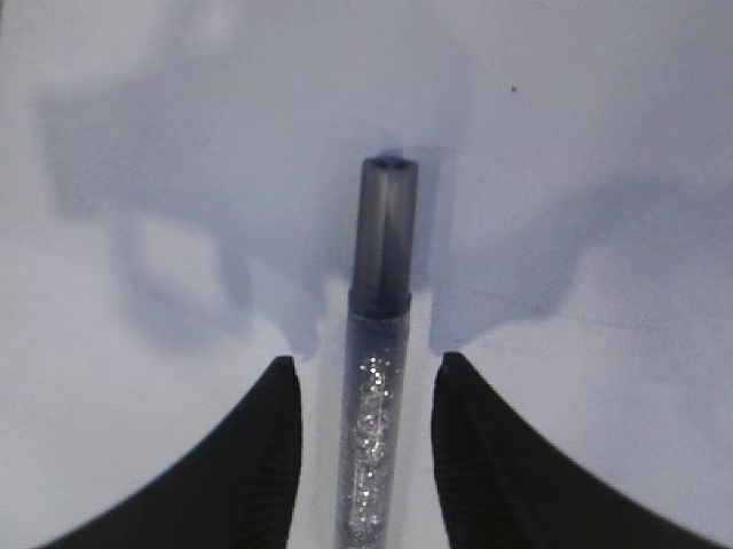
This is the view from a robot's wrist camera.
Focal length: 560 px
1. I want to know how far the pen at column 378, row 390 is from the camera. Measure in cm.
13.0
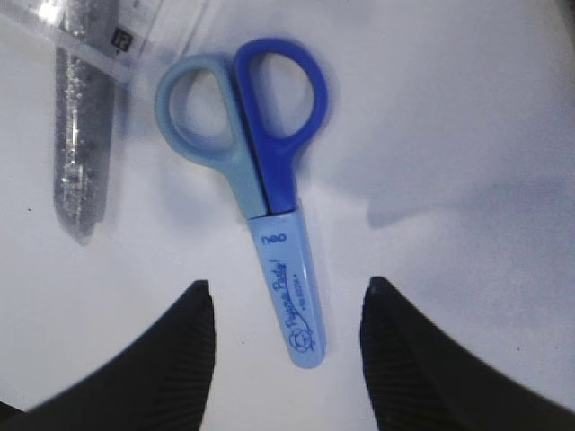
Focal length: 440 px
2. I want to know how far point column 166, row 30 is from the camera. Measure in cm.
13.4
